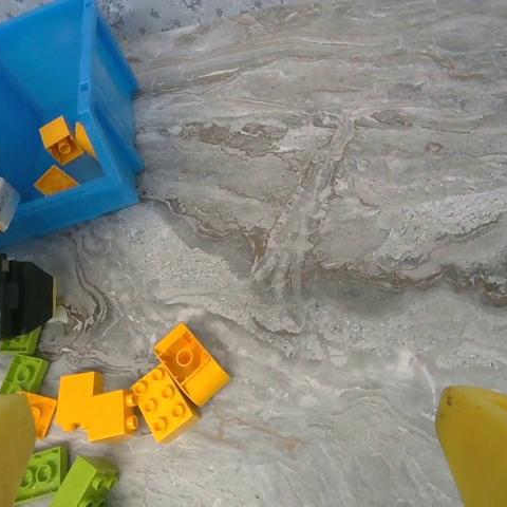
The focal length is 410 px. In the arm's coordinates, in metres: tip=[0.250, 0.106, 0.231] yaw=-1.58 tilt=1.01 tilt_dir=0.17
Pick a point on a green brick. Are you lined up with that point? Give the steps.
Green brick: at (47, 465)
Going straight down, the gripper lands at: (326, 468)
Gap right in the picture ≈ -0.208 m
Gap up in the picture ≈ 0.008 m
Picture right, in the arm's axes = (cos(yaw), sin(yaw)) = (cos(-1.58), sin(-1.58)) = (-0.009, -1.000)
Picture up, in the arm's axes = (-sin(yaw), cos(yaw)) = (1.000, -0.009)
Move = gap right × picture right + gap up × picture up = -0.208 × (-0.009, -1.000) + 0.008 × (1.000, -0.009) = (0.010, 0.208) m
Target = tip + move = (0.250, 0.106) + (0.010, 0.208) = (0.260, 0.314) m
Length of the move = √(0.010² + 0.208²) = 0.208 m
Lined up (within 0.02 m)? 0.208 ≥ 0.02, so no
